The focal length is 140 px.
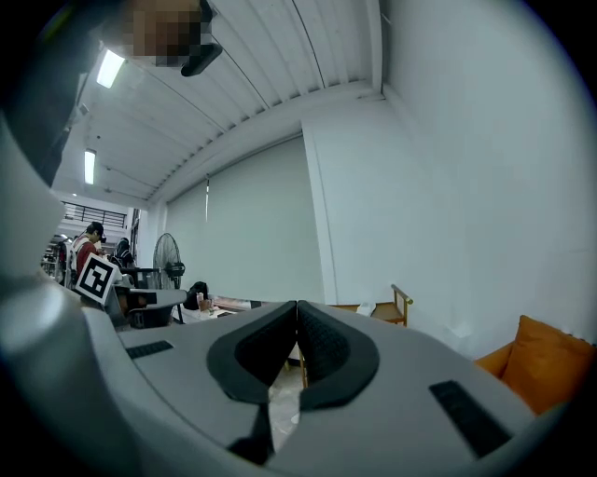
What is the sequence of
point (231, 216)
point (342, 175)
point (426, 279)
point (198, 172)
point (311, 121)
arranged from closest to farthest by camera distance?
point (426, 279)
point (342, 175)
point (311, 121)
point (231, 216)
point (198, 172)

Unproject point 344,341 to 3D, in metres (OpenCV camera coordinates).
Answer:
(0.022, 0.051, 0.057)

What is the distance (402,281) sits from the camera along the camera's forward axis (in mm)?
879

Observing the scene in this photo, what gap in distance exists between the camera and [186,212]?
2.224 meters

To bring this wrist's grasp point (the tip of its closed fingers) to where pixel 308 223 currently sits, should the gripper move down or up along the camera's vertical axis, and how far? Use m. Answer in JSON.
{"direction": "up", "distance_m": 0.168}

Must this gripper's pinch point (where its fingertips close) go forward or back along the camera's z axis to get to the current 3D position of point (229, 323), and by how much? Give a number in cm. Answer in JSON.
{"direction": "back", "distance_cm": 4.0}

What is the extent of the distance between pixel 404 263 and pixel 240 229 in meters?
1.696

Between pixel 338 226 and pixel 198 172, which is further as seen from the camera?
pixel 198 172

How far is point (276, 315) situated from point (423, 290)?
4.059 ft

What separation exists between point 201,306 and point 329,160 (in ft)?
7.890

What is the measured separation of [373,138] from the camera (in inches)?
41.55

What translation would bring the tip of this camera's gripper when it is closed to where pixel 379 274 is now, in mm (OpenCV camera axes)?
(606, 242, 845)

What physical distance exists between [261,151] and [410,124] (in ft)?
5.628

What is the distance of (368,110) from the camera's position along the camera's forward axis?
1.090m

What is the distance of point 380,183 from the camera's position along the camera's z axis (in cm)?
100.9

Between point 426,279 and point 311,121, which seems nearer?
point 426,279

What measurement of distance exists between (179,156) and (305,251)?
263.9 centimetres

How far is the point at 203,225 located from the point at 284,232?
141.7cm

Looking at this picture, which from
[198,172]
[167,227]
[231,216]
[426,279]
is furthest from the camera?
[167,227]

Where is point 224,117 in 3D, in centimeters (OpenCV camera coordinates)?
(-98.1, -155.0, 142.3)

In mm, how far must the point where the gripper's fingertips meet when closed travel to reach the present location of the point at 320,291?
1248

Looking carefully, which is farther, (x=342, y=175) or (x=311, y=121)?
(x=311, y=121)

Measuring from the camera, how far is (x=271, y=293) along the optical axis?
1409mm

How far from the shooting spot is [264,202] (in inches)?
61.67

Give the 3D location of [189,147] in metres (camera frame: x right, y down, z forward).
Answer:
(-1.747, -1.405, 1.725)

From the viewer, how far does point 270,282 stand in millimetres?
1431
